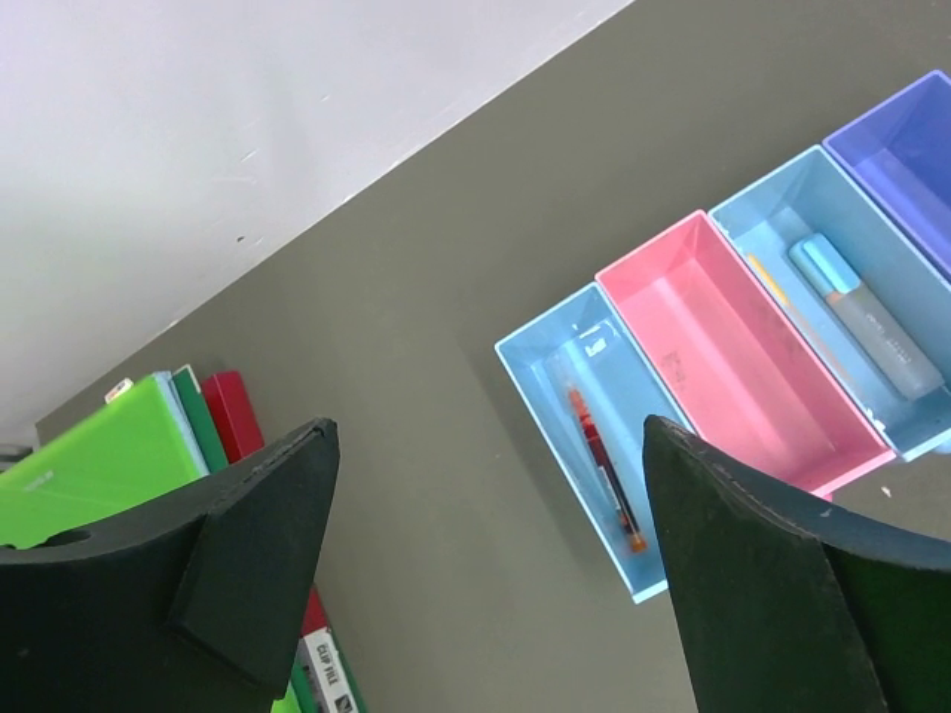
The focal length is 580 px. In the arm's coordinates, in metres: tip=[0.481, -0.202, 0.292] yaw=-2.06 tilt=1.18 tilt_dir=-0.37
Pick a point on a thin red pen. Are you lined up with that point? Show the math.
Thin red pen: at (604, 461)
Going straight down, the gripper lands at: (602, 494)
Error right in the image ≈ 0.002 m
Error up in the image ≈ 0.022 m
Image right, in the arm's axes = (cos(yaw), sin(yaw)) = (cos(-2.06), sin(-2.06)) = (-0.470, -0.883)
Image up, in the arm's axes = (-sin(yaw), cos(yaw)) = (0.883, -0.470)
Move = error right × image right + error up × image up = 0.002 × (-0.470, -0.883) + 0.022 × (0.883, -0.470) = (0.018, -0.012) m
Goal = tip + move = (0.481, -0.202) + (0.018, -0.012) = (0.499, -0.214) m
Length of the move = √(0.018² + (-0.012)²) = 0.022 m
Lined up (within 0.02 m)? 0.022 ≥ 0.02, so no
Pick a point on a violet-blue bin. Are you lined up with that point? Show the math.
Violet-blue bin: at (907, 149)
Going straight down, the gripper lands at: (602, 494)
Error right in the image ≈ 0.208 m
Error up in the image ≈ 0.211 m
Image right, in the arm's axes = (cos(yaw), sin(yaw)) = (cos(-2.06), sin(-2.06)) = (-0.470, -0.883)
Image up, in the arm's axes = (-sin(yaw), cos(yaw)) = (0.883, -0.470)
Move = error right × image right + error up × image up = 0.208 × (-0.470, -0.883) + 0.211 × (0.883, -0.470) = (0.089, -0.283) m
Goal = tip + move = (0.481, -0.202) + (0.089, -0.283) = (0.570, -0.485) m
Length of the move = √(0.089² + (-0.283)²) = 0.297 m
Lined up (within 0.02 m)? 0.297 ≥ 0.02, so no
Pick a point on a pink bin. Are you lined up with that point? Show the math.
Pink bin: at (728, 357)
Going straight down, the gripper lands at: (602, 494)
Error right in the image ≈ 0.088 m
Error up in the image ≈ 0.086 m
Image right, in the arm's axes = (cos(yaw), sin(yaw)) = (cos(-2.06), sin(-2.06)) = (-0.470, -0.883)
Image up, in the arm's axes = (-sin(yaw), cos(yaw)) = (0.883, -0.470)
Move = error right × image right + error up × image up = 0.088 × (-0.470, -0.883) + 0.086 × (0.883, -0.470) = (0.035, -0.118) m
Goal = tip + move = (0.481, -0.202) + (0.035, -0.118) = (0.516, -0.320) m
Length of the move = √(0.035² + (-0.118)²) = 0.123 m
Lined up (within 0.02 m)? 0.123 ≥ 0.02, so no
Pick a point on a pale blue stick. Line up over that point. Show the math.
Pale blue stick: at (870, 334)
Going straight down, the gripper lands at: (602, 494)
Error right in the image ≈ 0.170 m
Error up in the image ≈ 0.092 m
Image right, in the arm's axes = (cos(yaw), sin(yaw)) = (cos(-2.06), sin(-2.06)) = (-0.470, -0.883)
Image up, in the arm's axes = (-sin(yaw), cos(yaw)) = (0.883, -0.470)
Move = error right × image right + error up × image up = 0.170 × (-0.470, -0.883) + 0.092 × (0.883, -0.470) = (0.001, -0.193) m
Goal = tip + move = (0.481, -0.202) + (0.001, -0.193) = (0.482, -0.395) m
Length of the move = √(0.001² + (-0.193)²) = 0.193 m
Lined up before moving (within 0.02 m)? 0.193 ≥ 0.02, so no
